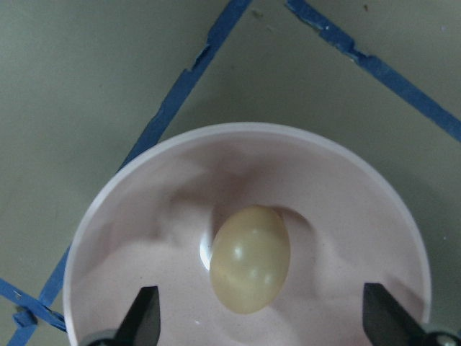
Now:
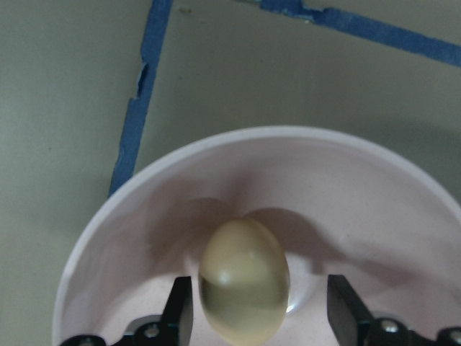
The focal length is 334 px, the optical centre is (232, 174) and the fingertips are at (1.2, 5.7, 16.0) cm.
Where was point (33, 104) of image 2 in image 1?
[101, 43]
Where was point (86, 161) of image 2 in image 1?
[128, 107]
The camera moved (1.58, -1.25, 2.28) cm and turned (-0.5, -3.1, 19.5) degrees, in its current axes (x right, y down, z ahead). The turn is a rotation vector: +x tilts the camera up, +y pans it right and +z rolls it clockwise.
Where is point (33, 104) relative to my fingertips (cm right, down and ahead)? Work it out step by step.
In image 1: (101, 43)
Lens distortion: small
Corrected for the turn = (101, 43) rotated by (0.5, 3.1, -19.5) degrees = (85, 90)
Parallax in x = 85 - 33 = 52 px
Pixels from centre = 85 - 232 = -147 px
Depth = (focal length × move right - pixels from centre × move ahead) / parallax = (334 × 1.58 - (-147) × 2.28) / 52 = (527.72 - (-335.16)) / 52 = 862.88 / 52 = 16.6 cm
Right of the camera = (x - centre x) × depth / focal length = (33 - 232) × 16.6 / 334 = -9.9 cm
Down from the camera = (y - centre y) × depth / focal length = (104 - 174) × 16.6 / 334 = -3.5 cm
Offset = (right, down, depth) - fingertips = (-9.9, -3.5, 16.6) - (1.2, 5.7, 16.0) = (-11.1, -9.2, 0.6) cm
Between the fingers? no
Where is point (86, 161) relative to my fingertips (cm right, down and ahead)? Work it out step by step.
In image 1: (128, 107)
Lens distortion: small
Corrected for the turn = (128, 107) rotated by (0.5, 3.1, -19.5) degrees = (131, 140)
Parallax in x = 131 - 86 = 45 px
Pixels from centre = 131 - 232 = -101 px
Depth = (focal length × move right - pixels from centre × move ahead) / parallax = (334 × 1.58 - (-101) × 2.28) / 45 = (527.72 - (-230.28)) / 45 = 758 / 45 = 16.8 cm
Right of the camera = (x - centre x) × depth / focal length = (86 - 232) × 16.8 / 334 = -7.3 cm
Down from the camera = (y - centre y) × depth / focal length = (161 - 174) × 16.8 / 334 = -0.7 cm
Offset = (right, down, depth) - fingertips = (-7.3, -0.7, 16.8) - (1.2, 5.7, 16.0) = (-8.5, -6.4, 0.8) cm
Between the fingers? no
